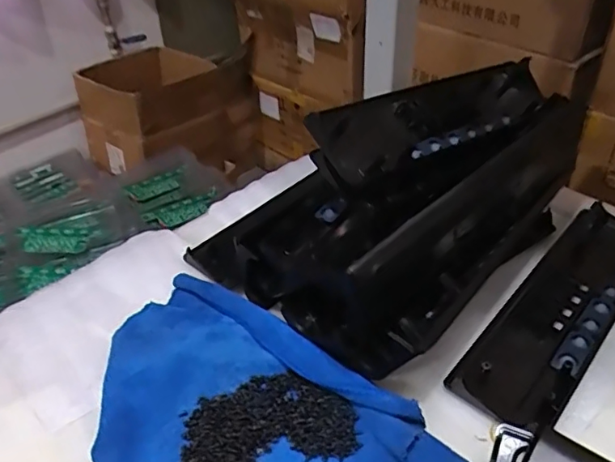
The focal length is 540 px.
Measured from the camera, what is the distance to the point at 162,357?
37.0cm

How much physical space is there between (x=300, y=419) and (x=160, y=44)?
1511 mm

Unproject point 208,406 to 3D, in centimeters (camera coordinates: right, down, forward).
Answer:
(-6.4, 11.2, 34.7)

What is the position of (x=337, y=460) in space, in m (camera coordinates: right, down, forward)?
(0.018, 0.134, 0.316)

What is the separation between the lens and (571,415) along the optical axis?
336 millimetres

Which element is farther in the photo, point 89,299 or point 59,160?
point 59,160

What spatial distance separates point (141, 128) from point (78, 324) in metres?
1.124

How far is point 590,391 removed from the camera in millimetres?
349

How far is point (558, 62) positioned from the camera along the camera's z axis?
3.517 feet

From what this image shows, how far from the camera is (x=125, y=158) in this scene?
1.526m

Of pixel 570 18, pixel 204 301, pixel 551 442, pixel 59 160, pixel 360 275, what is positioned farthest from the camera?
pixel 59 160

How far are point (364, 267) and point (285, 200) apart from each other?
0.241m

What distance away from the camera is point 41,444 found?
1.102 ft

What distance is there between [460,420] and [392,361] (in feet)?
0.211

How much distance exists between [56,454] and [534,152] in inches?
14.36

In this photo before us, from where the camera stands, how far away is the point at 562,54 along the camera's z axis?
1070mm

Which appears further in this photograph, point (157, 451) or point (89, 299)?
point (89, 299)

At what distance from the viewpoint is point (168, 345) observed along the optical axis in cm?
37.9

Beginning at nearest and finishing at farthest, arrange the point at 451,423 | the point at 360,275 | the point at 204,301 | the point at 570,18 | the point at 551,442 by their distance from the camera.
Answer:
the point at 551,442, the point at 360,275, the point at 451,423, the point at 204,301, the point at 570,18

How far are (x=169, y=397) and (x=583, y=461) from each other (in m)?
0.239

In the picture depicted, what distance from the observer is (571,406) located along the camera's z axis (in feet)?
1.116

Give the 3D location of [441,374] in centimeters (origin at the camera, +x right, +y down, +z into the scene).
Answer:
(9.0, 9.7, 36.5)

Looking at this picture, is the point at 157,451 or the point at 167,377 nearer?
the point at 157,451
